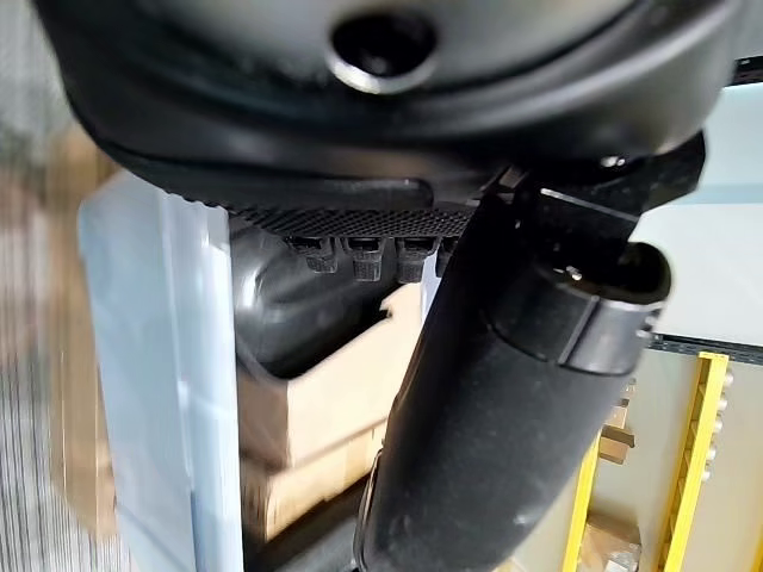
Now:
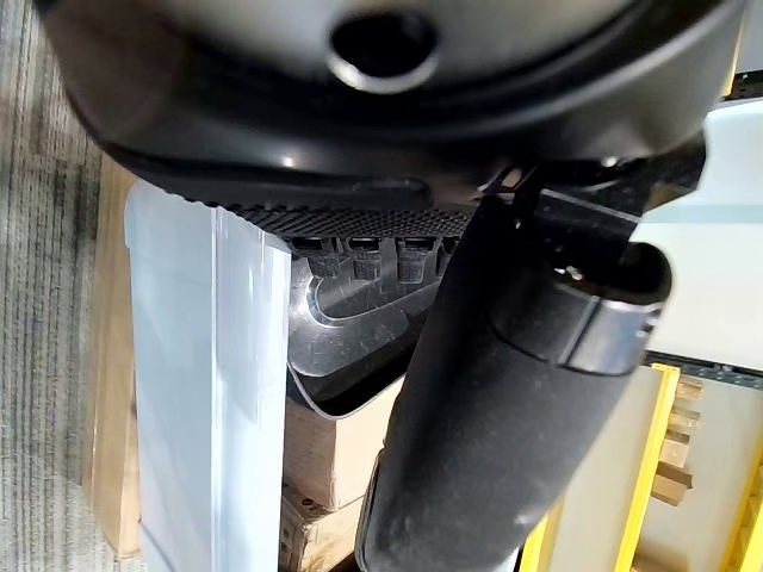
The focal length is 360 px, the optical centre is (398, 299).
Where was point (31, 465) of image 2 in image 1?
[1, 468]
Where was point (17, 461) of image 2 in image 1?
out of view
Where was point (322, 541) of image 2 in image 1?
[284, 502]
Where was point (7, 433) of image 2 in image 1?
out of view
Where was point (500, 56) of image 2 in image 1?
on the gripper
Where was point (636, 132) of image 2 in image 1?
on the gripper
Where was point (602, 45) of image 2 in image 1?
on the gripper
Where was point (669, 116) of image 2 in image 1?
on the gripper
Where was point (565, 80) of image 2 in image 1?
on the gripper
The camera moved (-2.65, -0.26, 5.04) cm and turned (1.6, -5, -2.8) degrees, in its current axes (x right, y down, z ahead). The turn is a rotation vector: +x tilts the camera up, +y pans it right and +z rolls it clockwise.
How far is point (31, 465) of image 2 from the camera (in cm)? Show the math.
Same point in image 1: (1, 468)
Lens distortion: too large to triangulate
Depth by eye ≈ 45.1 cm
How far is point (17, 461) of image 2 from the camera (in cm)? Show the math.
Same point in image 1: out of view, so can't triangulate
Depth by eye ≈ 44.0 cm
